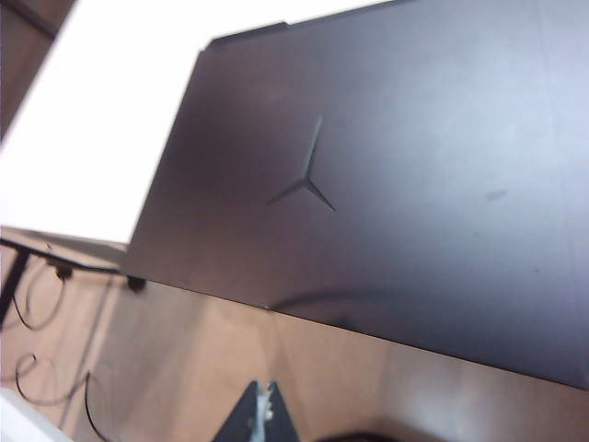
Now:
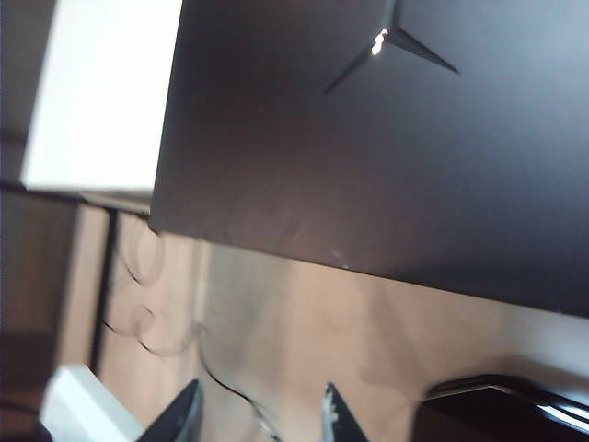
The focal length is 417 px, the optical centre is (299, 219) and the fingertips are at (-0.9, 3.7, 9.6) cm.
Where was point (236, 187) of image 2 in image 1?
[200, 251]
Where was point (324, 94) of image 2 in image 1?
[265, 205]
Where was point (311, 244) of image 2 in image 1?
[246, 292]
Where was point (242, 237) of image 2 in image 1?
[197, 284]
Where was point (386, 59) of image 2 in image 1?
[302, 195]
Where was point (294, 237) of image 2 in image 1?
[234, 287]
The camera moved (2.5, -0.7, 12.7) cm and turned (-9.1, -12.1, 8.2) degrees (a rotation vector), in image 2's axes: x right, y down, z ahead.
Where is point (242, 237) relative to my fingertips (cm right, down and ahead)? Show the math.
In image 1: (197, 284)
Lens distortion: small
Without the rotation = (197, 284) rotated by (9.1, 12.1, -8.2) degrees = (293, 224)
Parallax in x = 293 - 242 = 51 px
Pixels from centre = 293 - 299 = -6 px
Depth = (focal length * move right - pixels from centre * move ahead) / parallax = (417 * 2.5 - (-6) * 12.7) / 51 = (1042.5 - (-76.2)) / 51 = 1118.7 / 51 = 21.9 cm
Right of the camera = (x - centre x) * depth / focal length = (242 - 299) * 21.9 / 417 = -3.0 cm
Down from the camera = (y - centre y) * depth / focal length = (237 - 219) * 21.9 / 417 = 0.9 cm
From the fingertips = (right, down, depth) - fingertips = (-3.0, 0.9, 21.9) - (-0.9, 3.7, 9.6) = (-2.1, -2.8, 12.3) cm
If I closed now, would that point be between the fingertips? no
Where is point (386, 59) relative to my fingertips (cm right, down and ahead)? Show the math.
In image 1: (302, 195)
Lens distortion: small
Without the rotation = (302, 195) rotated by (9.1, 12.1, -8.2) degrees = (384, 119)
Parallax in y = 119 - 59 = 60 px
Pixels from centre = 119 - 219 = -100 px
Depth = (focal length * move down - pixels from centre * move ahead) / parallax = (417 * (-0.7) - (-100) * 12.7) / 60 = (-291.9 - (-1270)) / 60 = 978.1 / 60 = 16.3 cm
Right of the camera = (x - centre x) * depth / focal length = (386 - 299) * 16.3 / 417 = 3.4 cm
Down from the camera = (y - centre y) * depth / focal length = (59 - 219) * 16.3 / 417 = -6.3 cm
From the fingertips = (right, down, depth) - fingertips = (3.4, -6.3, 16.3) - (-0.9, 3.7, 9.6) = (4.3, -10.0, 6.7) cm
If I closed now, would that point be between the fingertips? no
